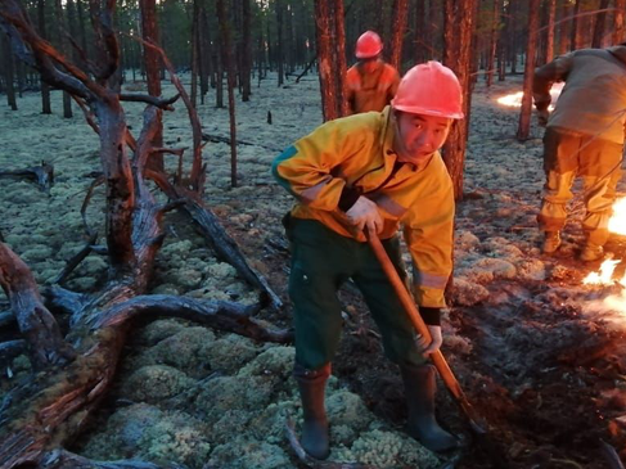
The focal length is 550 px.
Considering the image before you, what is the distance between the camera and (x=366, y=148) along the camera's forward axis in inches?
109

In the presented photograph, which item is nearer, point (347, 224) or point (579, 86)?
point (347, 224)

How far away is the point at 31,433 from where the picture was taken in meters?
2.97

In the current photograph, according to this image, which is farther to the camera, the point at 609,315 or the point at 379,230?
the point at 609,315

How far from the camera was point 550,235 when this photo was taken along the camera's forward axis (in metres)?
6.44

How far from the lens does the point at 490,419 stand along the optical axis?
11.4 feet

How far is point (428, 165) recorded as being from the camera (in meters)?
2.87

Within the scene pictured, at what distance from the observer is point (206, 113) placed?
22687mm

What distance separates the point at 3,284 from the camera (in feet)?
13.1

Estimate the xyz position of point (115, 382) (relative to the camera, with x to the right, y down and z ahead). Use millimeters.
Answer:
(-1397, 1044, 3915)

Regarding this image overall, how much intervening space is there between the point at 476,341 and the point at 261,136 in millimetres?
12311

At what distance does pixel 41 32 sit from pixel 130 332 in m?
18.4

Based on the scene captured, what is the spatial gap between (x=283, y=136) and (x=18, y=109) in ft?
51.1

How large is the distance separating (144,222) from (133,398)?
2.72m

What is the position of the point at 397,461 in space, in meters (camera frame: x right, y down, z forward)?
(0.48, 1.28, 3.12)

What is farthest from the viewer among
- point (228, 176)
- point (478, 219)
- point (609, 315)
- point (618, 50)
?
point (228, 176)

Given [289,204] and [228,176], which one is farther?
[228,176]

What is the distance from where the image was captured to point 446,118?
2576 mm

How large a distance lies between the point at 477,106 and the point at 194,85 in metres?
11.4

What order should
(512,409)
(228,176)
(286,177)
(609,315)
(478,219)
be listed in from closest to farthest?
(286,177), (512,409), (609,315), (478,219), (228,176)

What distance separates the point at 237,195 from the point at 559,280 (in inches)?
212

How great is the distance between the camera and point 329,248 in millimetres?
2972

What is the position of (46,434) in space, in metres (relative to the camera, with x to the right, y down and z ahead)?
(-1.46, 1.10, 3.04)
